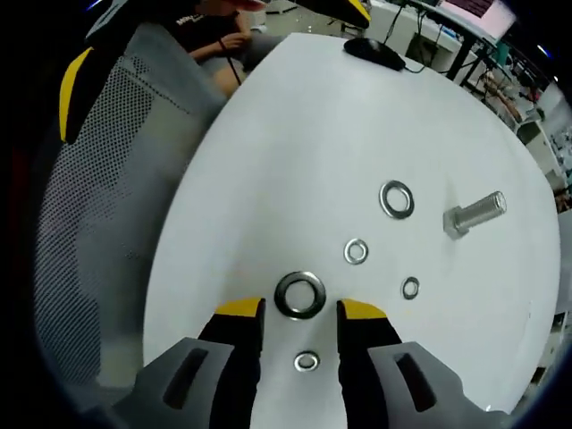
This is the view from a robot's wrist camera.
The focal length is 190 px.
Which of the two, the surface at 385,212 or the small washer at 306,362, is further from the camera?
The surface at 385,212.
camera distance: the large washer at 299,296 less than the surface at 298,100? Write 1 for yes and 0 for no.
1
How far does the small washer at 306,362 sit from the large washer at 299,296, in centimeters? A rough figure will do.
5 cm.
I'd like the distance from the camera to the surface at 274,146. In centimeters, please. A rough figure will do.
16 cm.
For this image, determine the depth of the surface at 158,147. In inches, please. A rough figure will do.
6 in.
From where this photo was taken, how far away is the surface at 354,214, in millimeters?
140 mm.
